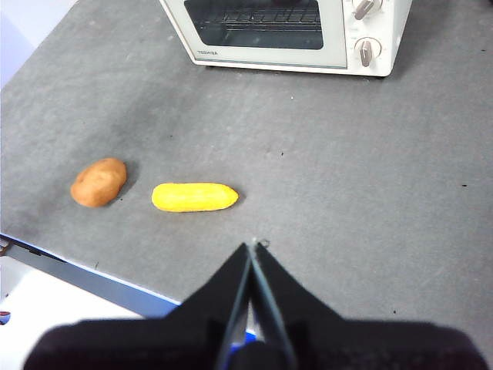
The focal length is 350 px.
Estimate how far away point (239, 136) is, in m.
0.59
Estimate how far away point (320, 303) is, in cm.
8.6
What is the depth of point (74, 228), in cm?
58.1
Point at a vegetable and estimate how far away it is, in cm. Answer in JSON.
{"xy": [98, 182], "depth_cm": 55.1}
